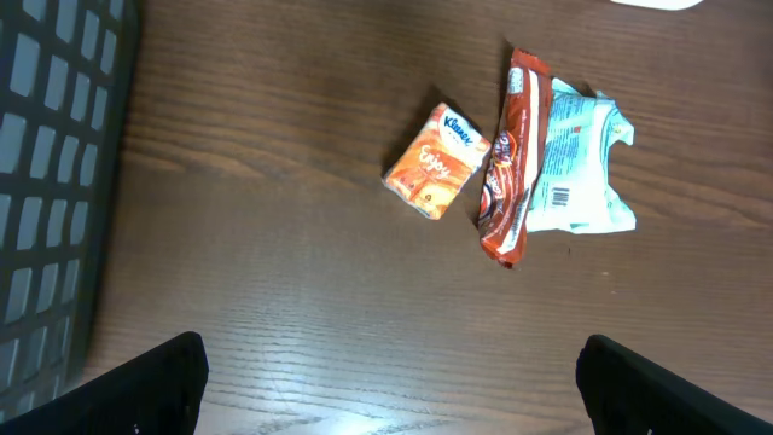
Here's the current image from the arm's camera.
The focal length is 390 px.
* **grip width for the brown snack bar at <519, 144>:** 3.6 cm
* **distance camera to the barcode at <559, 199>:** 29.7 cm
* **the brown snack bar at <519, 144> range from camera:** 29.7 cm
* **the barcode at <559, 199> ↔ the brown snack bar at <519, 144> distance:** 5.2 cm
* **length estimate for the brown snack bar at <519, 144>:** 16.1 cm
